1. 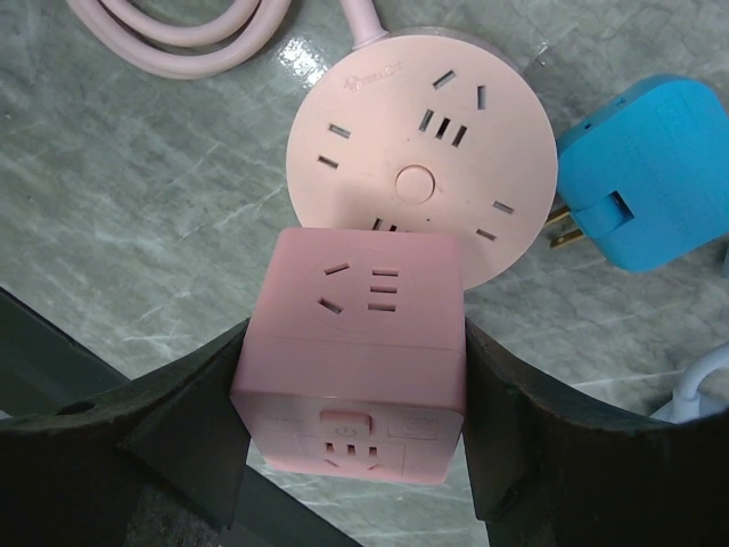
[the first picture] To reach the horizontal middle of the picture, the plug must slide left.
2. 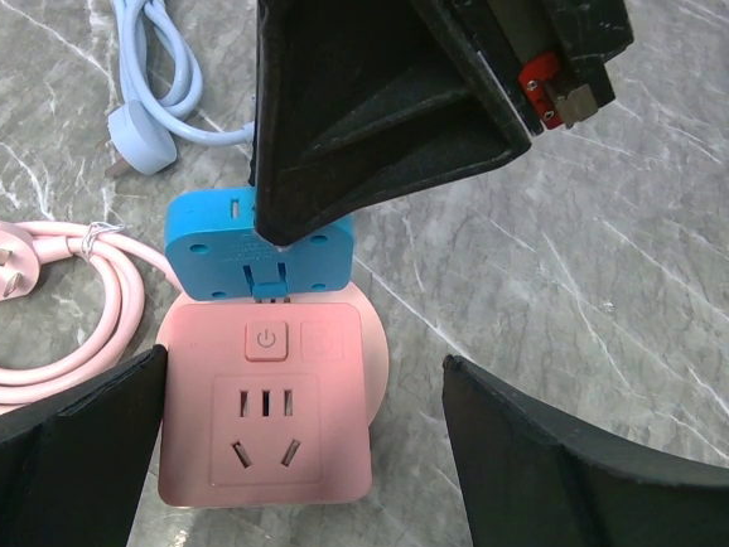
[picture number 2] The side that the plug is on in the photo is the left.
